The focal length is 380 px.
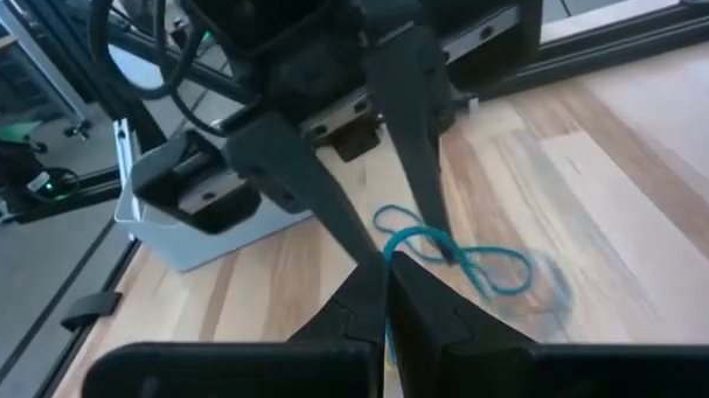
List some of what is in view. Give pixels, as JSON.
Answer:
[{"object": "teal rubber band", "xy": [454, 252]}]

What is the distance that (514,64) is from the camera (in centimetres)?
17.5

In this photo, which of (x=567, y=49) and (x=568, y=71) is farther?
(x=567, y=49)

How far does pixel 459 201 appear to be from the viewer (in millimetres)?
344

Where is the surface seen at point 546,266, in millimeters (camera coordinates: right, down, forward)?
(136, 48, 269)

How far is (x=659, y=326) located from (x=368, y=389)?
0.850 ft

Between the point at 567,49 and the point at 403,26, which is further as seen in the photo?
the point at 567,49

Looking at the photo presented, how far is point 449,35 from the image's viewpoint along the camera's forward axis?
0.505 ft

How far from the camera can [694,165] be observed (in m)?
0.298

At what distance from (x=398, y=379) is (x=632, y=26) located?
49.5 cm

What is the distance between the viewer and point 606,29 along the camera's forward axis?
463 millimetres

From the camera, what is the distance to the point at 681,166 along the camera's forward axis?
300 mm

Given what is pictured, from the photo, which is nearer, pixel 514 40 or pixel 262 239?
pixel 514 40

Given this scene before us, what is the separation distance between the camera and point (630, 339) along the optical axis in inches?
8.58

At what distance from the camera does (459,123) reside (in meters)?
0.438

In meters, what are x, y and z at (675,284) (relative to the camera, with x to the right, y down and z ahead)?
(0.199, 0.053, 0.234)

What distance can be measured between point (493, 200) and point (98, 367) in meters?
0.330

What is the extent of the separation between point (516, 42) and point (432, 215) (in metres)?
0.098
